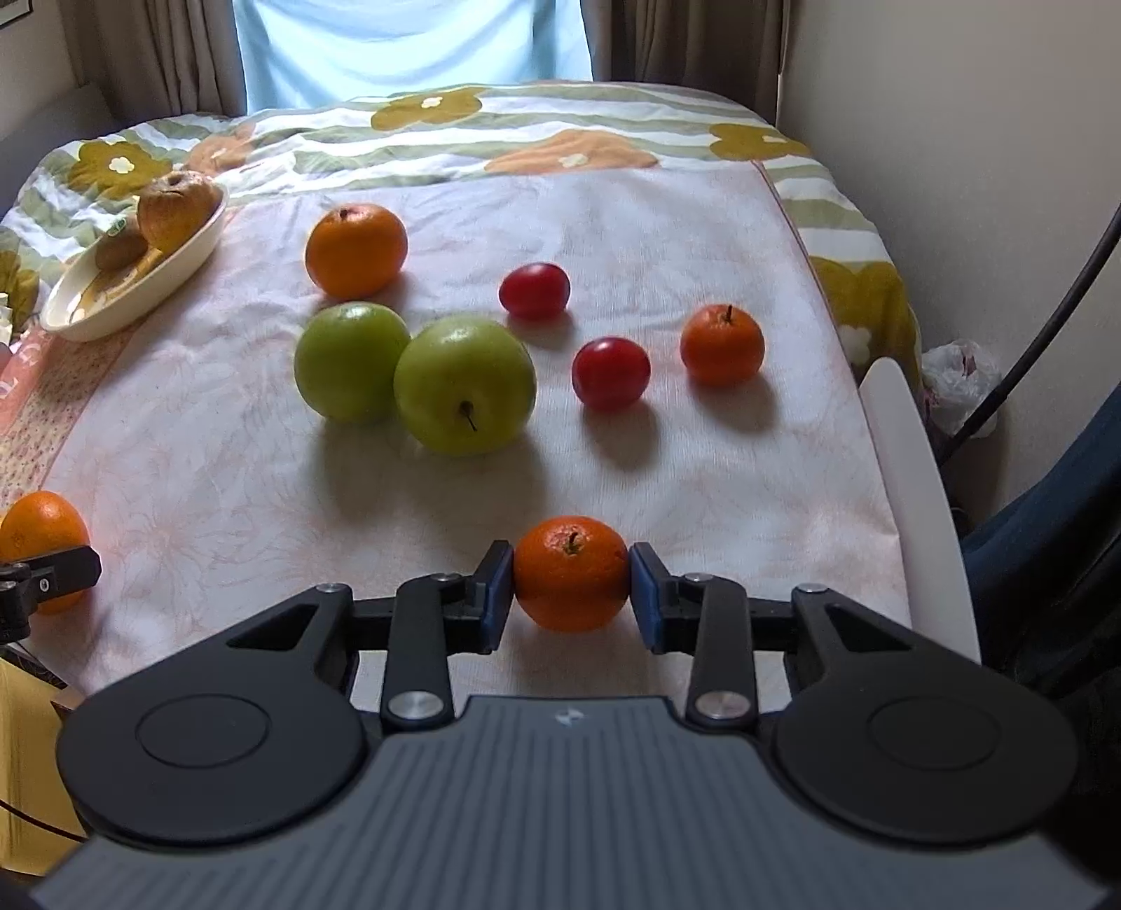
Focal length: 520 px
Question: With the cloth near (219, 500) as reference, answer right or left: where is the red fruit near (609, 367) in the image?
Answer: Right.

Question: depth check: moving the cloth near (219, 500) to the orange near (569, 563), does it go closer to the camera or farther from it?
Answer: Closer.

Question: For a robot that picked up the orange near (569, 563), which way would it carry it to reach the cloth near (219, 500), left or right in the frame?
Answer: Left.

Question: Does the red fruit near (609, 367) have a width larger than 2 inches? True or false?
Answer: False.

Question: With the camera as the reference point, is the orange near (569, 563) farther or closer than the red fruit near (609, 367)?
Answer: Closer.

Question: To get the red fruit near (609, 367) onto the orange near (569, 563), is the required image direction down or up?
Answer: Down.

